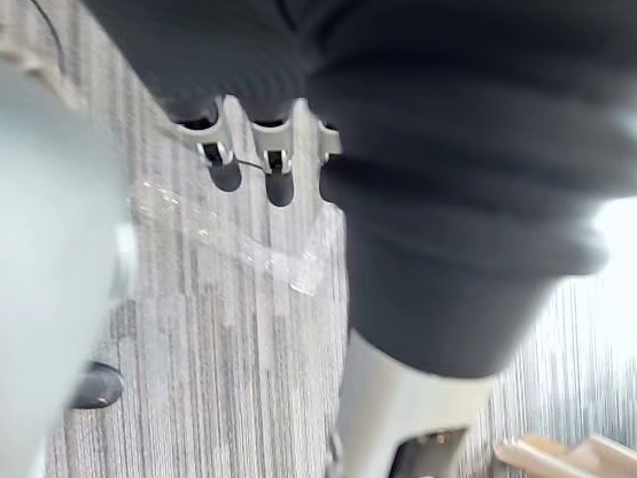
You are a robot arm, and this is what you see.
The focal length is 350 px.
Question: How far back from the lens is the spot at (x=280, y=429)? (in inches) No need to be exact. Number only.
Answer: 26

Question: How far back from the lens is the spot at (x=208, y=39)? (in inches) No need to be exact. Number only.
Answer: 3

Question: How far back from the lens is the spot at (x=189, y=247)? (in inches) No need to be exact. Number only.
Answer: 23

Question: How far back from the lens is the spot at (x=200, y=423)? (in inches) No need to be exact. Number only.
Answer: 23

Question: How far back from the lens is the spot at (x=93, y=380)? (in inches) No need to be exact. Number only.
Answer: 19

Question: How far back from the lens is the spot at (x=96, y=87)? (in inches) No need to be exact. Number only.
Answer: 20

Question: What's the distance to the spot at (x=410, y=144) from the camera position? (in inches) No need to be exact. Number only.
Answer: 2

Question: dist the spot at (x=208, y=39) to the spot at (x=200, y=423)? (in inches) No need to be exact. Number only.
Answer: 25

